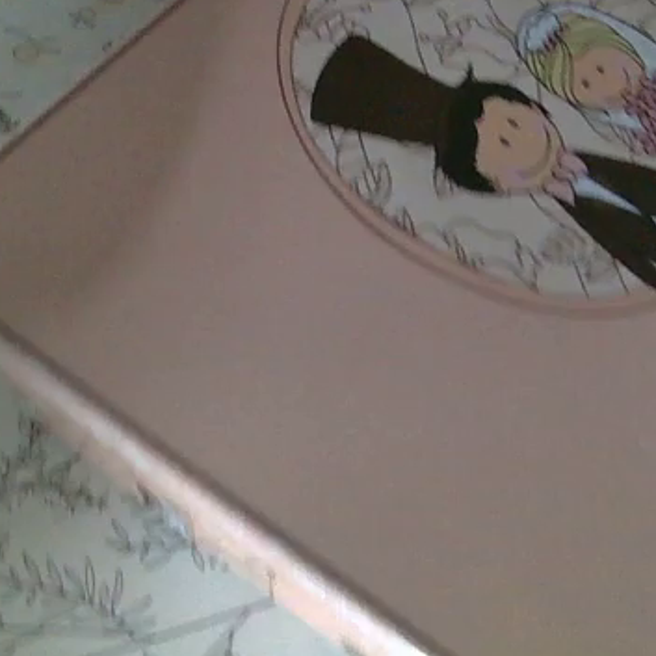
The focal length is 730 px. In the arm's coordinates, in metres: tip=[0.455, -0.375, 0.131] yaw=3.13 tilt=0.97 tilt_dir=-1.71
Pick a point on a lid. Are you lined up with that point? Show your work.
Lid: pixel (461, 235)
Going straight down, the gripper lands at: (294, 569)
Offset right in the picture ≈ 0.034 m
Offset up in the picture ≈ 0.062 m
Picture right, in the arm's axes = (cos(yaw), sin(yaw)) = (cos(3.13), sin(3.13)) = (-1.000, 0.012)
Picture up, in the arm's axes = (-sin(yaw), cos(yaw)) = (-0.012, -1.000)
Move = offset right · picture right + offset up · picture up = 0.034 · (-1.000, 0.012) + 0.062 · (-0.012, -1.000) = (-0.035, -0.062) m
Target = tip + move = (0.455, -0.375) + (-0.035, -0.062) = (0.420, -0.437) m
Distance to move = √((-0.035)² + (-0.062)²) = 0.071 m
Lined up (within 0.02 m)? 0.071 ≥ 0.02, so no
